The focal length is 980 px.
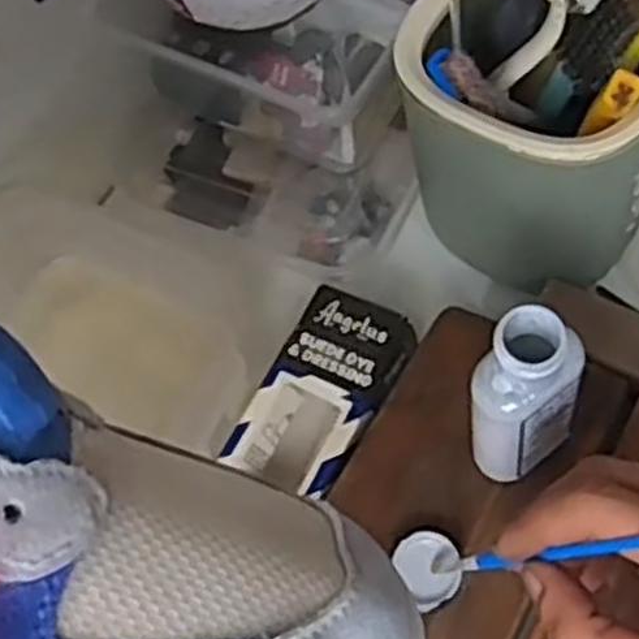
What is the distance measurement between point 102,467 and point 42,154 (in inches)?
14.04

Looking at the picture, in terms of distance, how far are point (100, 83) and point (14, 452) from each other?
388 millimetres

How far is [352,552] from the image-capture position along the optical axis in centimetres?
22.8

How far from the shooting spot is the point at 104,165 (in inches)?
21.87

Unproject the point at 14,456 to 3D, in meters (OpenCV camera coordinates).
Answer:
(-0.053, 0.023, 0.186)

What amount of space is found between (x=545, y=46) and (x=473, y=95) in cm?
5.1

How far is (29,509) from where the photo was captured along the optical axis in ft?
0.598

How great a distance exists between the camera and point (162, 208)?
0.565 meters

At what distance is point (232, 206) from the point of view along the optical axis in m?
0.545

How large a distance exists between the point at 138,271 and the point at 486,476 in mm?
202

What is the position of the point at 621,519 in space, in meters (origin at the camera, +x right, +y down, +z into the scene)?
(0.096, 0.063, 0.314)

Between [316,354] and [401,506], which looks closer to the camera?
[401,506]

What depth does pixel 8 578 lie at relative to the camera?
177mm

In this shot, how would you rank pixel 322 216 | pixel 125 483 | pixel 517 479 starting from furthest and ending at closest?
pixel 322 216
pixel 517 479
pixel 125 483

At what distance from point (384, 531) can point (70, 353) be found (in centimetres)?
19.9

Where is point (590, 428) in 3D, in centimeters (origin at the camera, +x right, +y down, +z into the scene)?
(12.4, 5.0, 44.8)

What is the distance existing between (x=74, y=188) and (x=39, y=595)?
0.389 metres

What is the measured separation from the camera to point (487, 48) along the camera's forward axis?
48.4 centimetres

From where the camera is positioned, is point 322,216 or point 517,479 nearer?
point 517,479

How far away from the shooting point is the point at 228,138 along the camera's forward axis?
579 mm

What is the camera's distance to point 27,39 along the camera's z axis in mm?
487

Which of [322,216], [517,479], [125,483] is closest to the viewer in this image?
[125,483]

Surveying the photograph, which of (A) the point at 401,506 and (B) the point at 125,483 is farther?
(A) the point at 401,506
